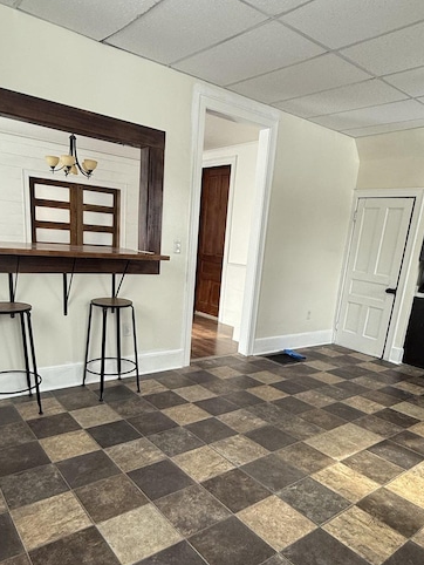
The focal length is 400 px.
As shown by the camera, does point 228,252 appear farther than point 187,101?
Yes

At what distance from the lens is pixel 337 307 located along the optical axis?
582cm

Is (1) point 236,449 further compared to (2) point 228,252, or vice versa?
(2) point 228,252

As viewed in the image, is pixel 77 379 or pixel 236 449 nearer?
pixel 236 449

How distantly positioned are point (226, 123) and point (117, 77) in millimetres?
2023

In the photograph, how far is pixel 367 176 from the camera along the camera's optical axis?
5.56 meters

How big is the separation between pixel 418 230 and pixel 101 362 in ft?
13.3

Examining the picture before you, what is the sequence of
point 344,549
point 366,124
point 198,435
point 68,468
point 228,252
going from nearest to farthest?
point 344,549 → point 68,468 → point 198,435 → point 366,124 → point 228,252

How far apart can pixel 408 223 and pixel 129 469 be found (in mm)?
4445

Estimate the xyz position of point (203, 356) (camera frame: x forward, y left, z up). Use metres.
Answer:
(4.67, 0.11, -0.93)

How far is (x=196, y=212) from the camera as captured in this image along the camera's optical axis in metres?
4.11

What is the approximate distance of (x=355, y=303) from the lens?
18.5 ft

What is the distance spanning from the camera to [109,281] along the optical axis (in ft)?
11.8

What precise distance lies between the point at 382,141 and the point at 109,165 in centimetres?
433

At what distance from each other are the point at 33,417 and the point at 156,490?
1.26 m

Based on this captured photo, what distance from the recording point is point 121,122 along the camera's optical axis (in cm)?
354

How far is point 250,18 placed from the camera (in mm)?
2846

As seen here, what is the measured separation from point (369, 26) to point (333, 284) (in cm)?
343

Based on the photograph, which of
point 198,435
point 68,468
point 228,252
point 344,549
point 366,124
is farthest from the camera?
point 228,252

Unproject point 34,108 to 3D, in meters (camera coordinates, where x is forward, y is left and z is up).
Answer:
(3.11, 1.28, 1.20)

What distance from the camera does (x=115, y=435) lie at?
266 centimetres

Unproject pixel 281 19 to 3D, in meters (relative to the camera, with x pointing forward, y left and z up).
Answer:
(2.83, -0.43, 1.59)

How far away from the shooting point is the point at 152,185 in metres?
3.79
